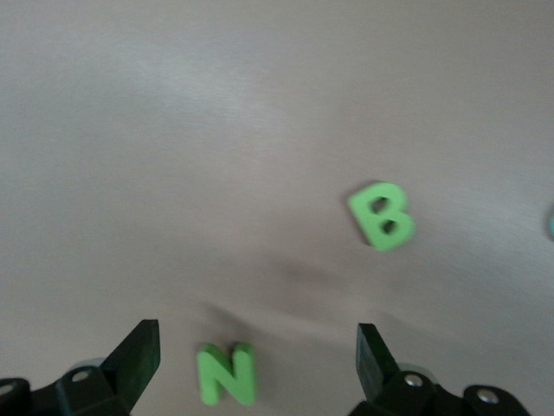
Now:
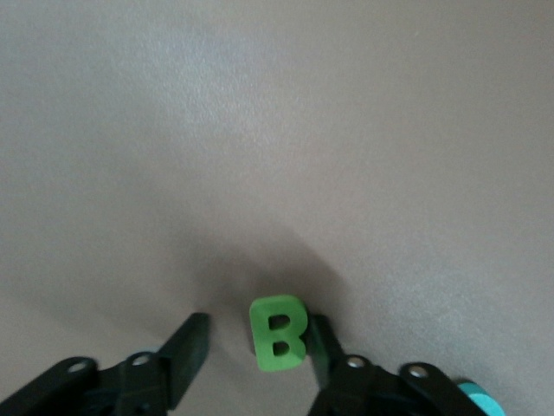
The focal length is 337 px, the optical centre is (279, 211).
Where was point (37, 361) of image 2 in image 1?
[198, 312]
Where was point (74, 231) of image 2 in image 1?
[188, 199]
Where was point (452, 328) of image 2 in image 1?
[539, 157]
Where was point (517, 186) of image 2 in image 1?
out of view
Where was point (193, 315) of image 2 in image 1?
on the gripper
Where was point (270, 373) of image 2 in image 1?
[388, 256]
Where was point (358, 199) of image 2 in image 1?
[409, 78]
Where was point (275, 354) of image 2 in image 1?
[387, 234]
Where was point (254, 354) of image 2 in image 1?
[368, 245]
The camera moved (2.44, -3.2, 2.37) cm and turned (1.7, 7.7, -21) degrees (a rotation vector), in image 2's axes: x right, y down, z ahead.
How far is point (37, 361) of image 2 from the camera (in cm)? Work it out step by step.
Match in image 1: (198, 312)
Lens distortion: small
With the camera's turn undone = (198, 312) rotated by (-1.7, -7.7, 21) degrees = (113, 282)
Shift in y = 282 - 361 = -79 px
Pixels from centre = 282 - 211 = 71 px
Depth = (focal length · move down - pixels from centre · move ahead) / shift = (337 · (-3.2) - 71 · 2.37) / (-79) = (-1078.4 - 168.27) / (-79) = -1246.67 / (-79) = 15.8 cm
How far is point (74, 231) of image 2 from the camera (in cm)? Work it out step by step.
Match in image 1: (188, 199)
Lens distortion: small
With the camera's turn undone = (188, 199) rotated by (-1.7, -7.7, 21) degrees = (148, 167)
Shift in x = 148 - 74 = 74 px
Pixels from centre = 148 - 279 = -131 px
Depth = (focal length · move right - pixels from centre · move ahead) / shift = (337 · 2.44 - (-131) · 2.37) / 74 = (822.28 - (-310.47)) / 74 = 1132.75 / 74 = 15.3 cm
